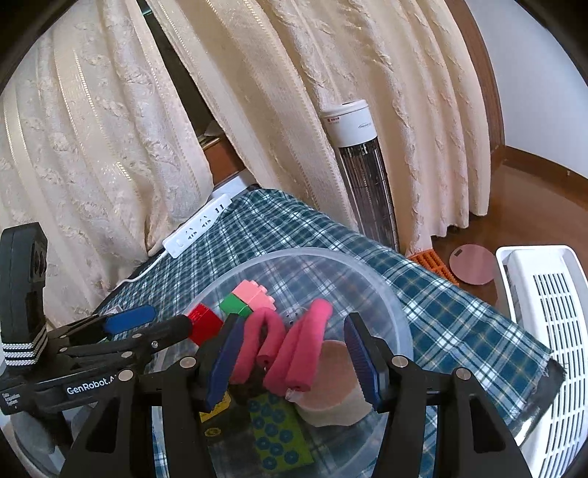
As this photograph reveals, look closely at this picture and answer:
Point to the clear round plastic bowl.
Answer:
(386, 294)

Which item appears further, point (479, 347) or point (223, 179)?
point (223, 179)

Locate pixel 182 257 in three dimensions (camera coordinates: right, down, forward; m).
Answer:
(-0.240, -0.002, 0.436)

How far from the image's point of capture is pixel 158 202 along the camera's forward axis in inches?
19.18

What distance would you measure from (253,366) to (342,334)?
0.073m

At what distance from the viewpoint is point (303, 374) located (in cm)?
11.2

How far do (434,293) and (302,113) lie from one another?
412mm

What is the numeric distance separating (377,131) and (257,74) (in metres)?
0.454

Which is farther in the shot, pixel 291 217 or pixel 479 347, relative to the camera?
pixel 291 217

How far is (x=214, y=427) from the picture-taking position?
120 mm

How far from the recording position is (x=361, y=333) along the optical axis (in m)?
0.092

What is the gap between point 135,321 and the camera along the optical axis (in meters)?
0.172

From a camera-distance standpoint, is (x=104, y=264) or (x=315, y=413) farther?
(x=104, y=264)

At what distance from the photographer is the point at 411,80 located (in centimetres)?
54.0

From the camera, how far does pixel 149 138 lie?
0.314 meters

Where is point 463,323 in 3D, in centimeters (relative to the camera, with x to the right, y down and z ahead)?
(11.9, 4.6, 12.4)

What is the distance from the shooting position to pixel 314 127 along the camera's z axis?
41.3 cm

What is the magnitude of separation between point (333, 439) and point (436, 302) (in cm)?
12.4
